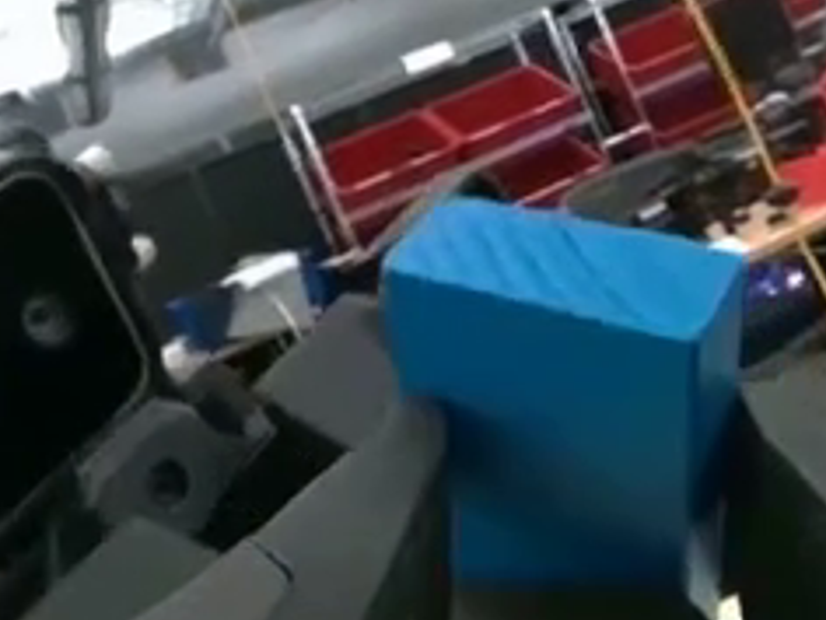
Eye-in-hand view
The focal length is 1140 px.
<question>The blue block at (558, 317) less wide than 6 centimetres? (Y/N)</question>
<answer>Y</answer>
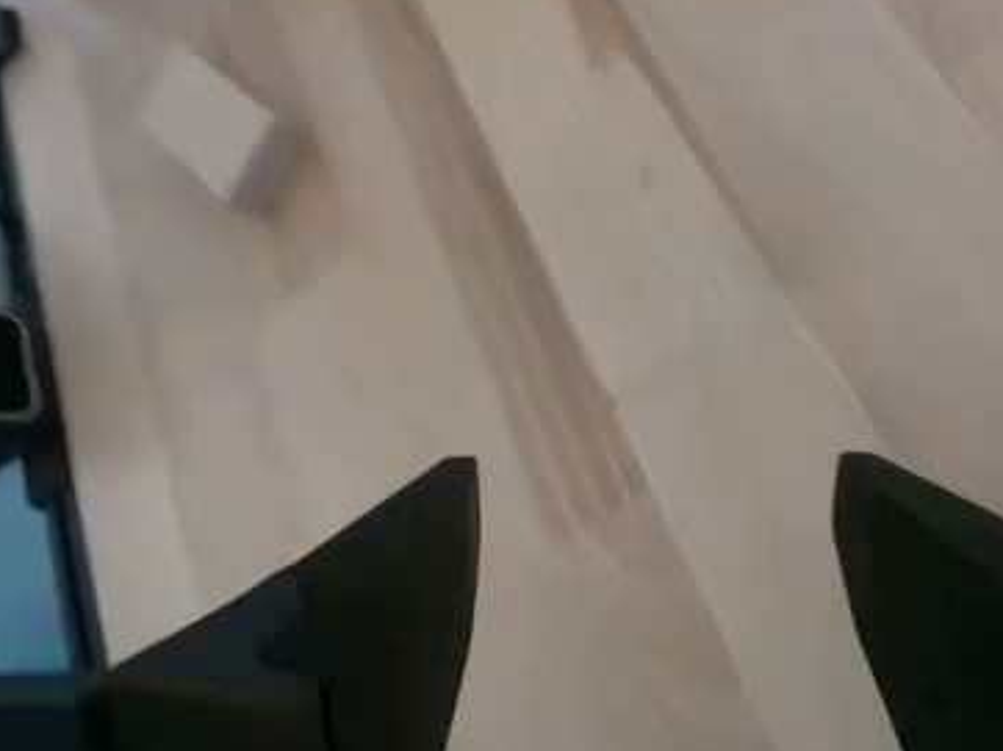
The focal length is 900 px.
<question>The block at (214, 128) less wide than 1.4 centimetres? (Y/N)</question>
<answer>N</answer>
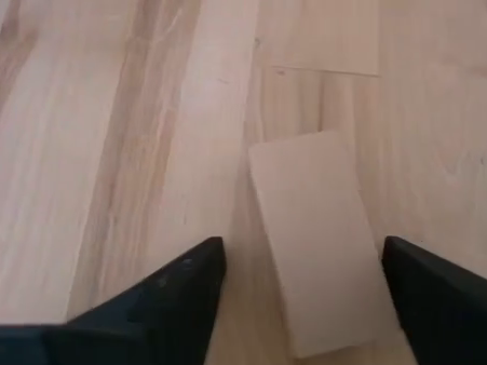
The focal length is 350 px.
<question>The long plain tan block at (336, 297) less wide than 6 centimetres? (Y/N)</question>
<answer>Y</answer>
